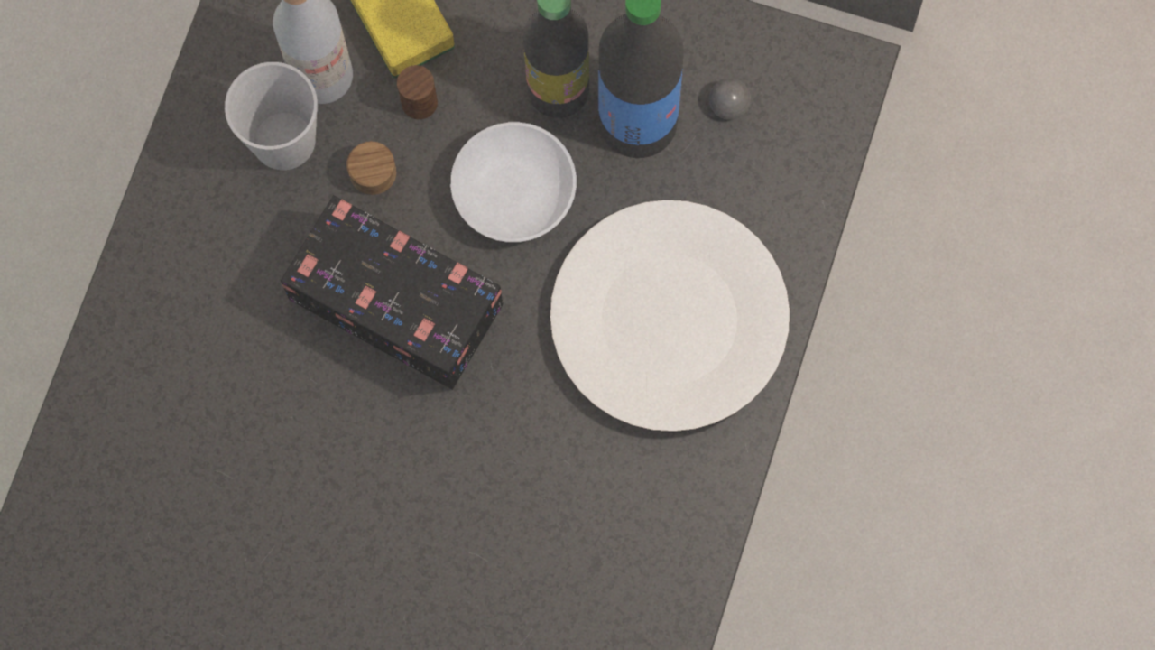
Query: Less than 2 meters from the camera: is that where the cup near [273, 114] is?
Result: no
Query: Please estimate how far the cylinder near [417, 92] lies from the bowl near [513, 181]. Use m.
Result: About 0.13 meters apart.
Query: At what distance from the camera does the cylinder near [417, 92] appear? Use m.
Result: Approximately 2.35 meters.
Query: Can you measure the spot at pixel [710, 294] to the cup near [273, 114]? Use m.
Result: I'd say 0.46 meters.
Query: Depth of the spot at pixel [116, 457] from the viewer? Use m.
Result: It's about 2.32 meters away.
